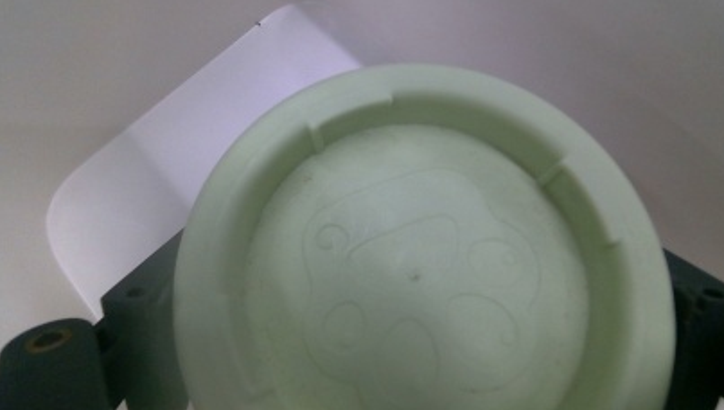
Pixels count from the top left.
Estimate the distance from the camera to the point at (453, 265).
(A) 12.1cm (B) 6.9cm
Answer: (B)
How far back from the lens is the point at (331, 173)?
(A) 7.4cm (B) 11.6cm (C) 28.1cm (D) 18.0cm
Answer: (A)
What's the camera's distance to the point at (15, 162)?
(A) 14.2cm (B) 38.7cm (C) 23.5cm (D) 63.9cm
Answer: (A)
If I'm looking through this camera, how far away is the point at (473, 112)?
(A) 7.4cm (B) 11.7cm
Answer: (A)
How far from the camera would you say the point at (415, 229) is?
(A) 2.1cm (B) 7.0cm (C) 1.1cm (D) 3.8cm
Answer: (B)
